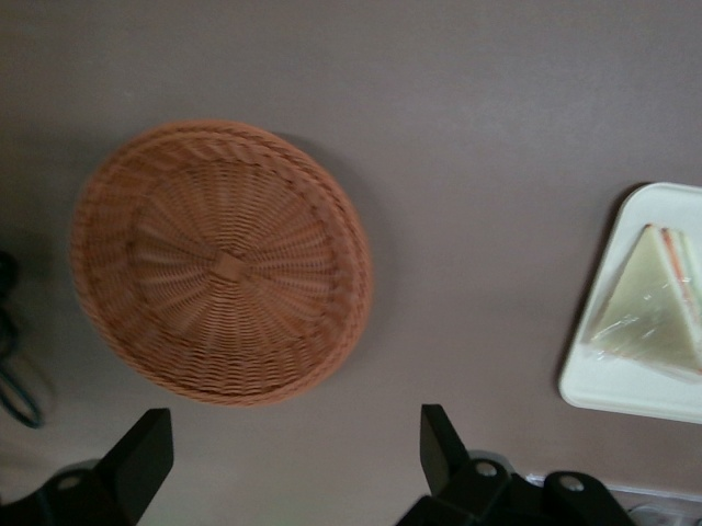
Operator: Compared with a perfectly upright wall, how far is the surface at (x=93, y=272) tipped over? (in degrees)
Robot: 32
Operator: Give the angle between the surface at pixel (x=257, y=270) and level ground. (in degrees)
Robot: 1
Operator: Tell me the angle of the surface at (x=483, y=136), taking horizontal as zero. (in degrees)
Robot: 0
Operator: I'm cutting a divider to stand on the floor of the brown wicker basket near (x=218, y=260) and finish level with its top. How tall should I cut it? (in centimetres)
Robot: 4.5
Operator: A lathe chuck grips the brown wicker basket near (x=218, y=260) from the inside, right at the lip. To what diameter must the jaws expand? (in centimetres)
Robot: 27.3
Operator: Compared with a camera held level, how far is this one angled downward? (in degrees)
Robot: 72
